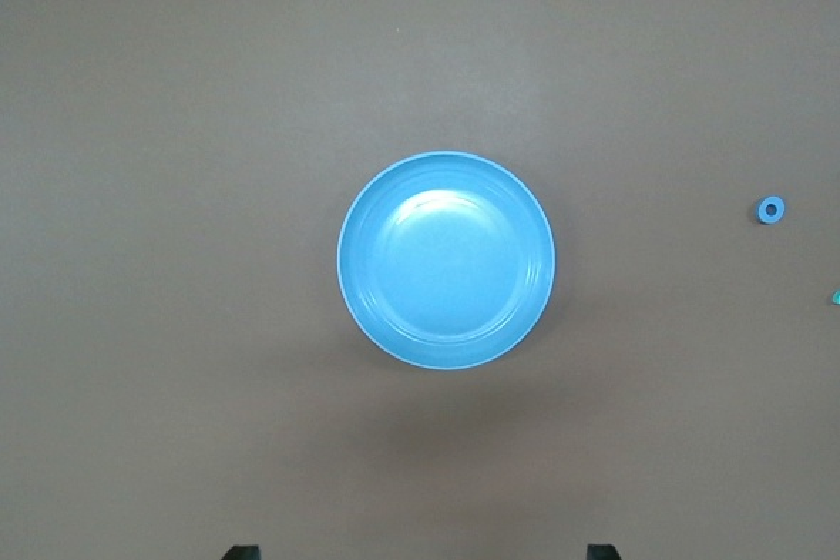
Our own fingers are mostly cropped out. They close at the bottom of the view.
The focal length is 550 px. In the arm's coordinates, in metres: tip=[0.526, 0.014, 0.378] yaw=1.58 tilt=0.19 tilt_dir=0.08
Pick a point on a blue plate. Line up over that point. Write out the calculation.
Blue plate: pixel (444, 241)
Spot straight below the gripper: (443, 306)
Error right in the image: about 0.003 m
Error up in the image: about 0.060 m
Image right, in the arm's axes = (cos(yaw), sin(yaw)) = (cos(1.58), sin(1.58)) = (-0.009, 1.000)
Image up, in the arm's axes = (-sin(yaw), cos(yaw)) = (-1.000, -0.009)
Move = error right * image right + error up * image up = 0.003 * (-0.009, 1.000) + 0.060 * (-1.000, -0.009) = (-0.060, 0.002) m
Target = tip + move = (0.526, 0.014) + (-0.060, 0.002) = (0.466, 0.016) m
Distance to move = sqrt((-0.060)^2 + 0.002^2) = 0.060 m
Already lined up (within 0.02 m)? 0.060 >= 0.02, so no
